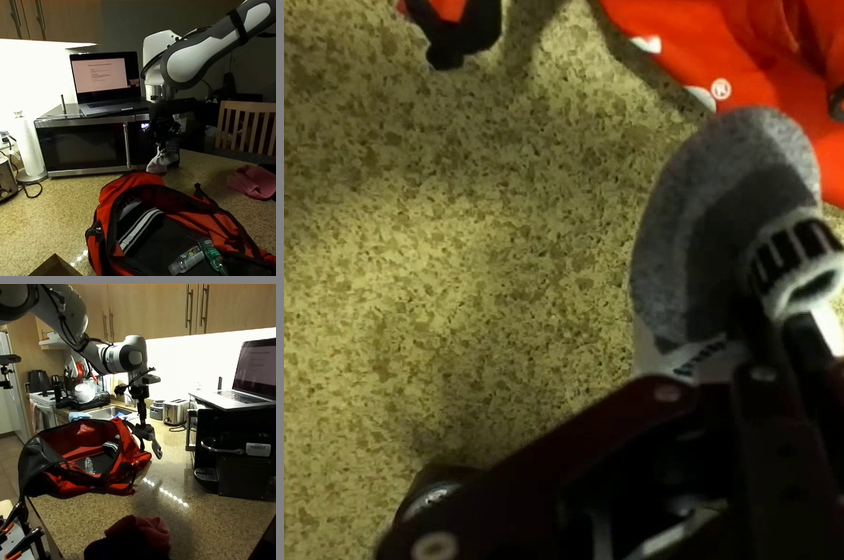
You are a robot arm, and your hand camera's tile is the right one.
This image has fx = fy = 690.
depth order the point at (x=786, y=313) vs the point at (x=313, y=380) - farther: The point at (x=313, y=380).
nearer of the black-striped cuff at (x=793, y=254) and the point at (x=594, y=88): The black-striped cuff at (x=793, y=254).
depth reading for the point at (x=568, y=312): 41.7 centimetres.
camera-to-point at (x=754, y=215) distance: 15.1 centimetres.
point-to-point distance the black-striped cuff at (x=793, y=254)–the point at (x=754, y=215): 1.4 centimetres.
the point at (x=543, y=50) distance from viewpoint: 35.7 centimetres.
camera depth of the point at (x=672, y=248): 15.9 centimetres.
